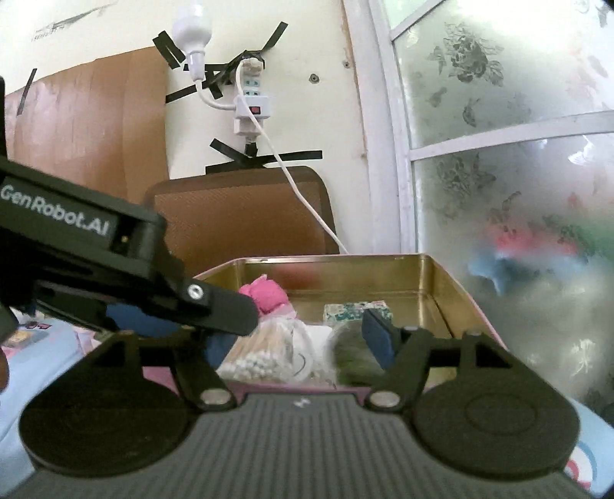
Prompt: Estimate the camera's range to pixel x=408, y=173. I need it in cm. Number only.
Response: 52.8

Prompt: Range to pixel x=476, y=364? I need it in cm. Number only.
Response: 6.4

Prompt: What's the range from the camera to pixel x=404, y=317? I need it in cm. Number only.
Response: 33.3

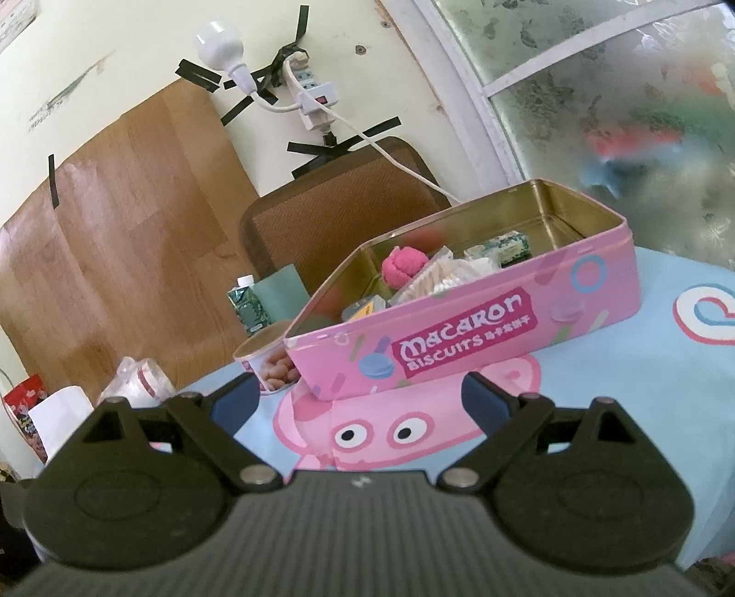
Prompt: Estimate the camera's range to pixel x=334, y=256. I need it in cm. Number only.
Response: 60.6

Prompt: Range to pixel x=129, y=256? I need it in cm. Number only.
Response: 55.6

Prompt: What's the range from the camera to pixel x=542, y=80? I need it in cm. Number only.
Response: 39.6

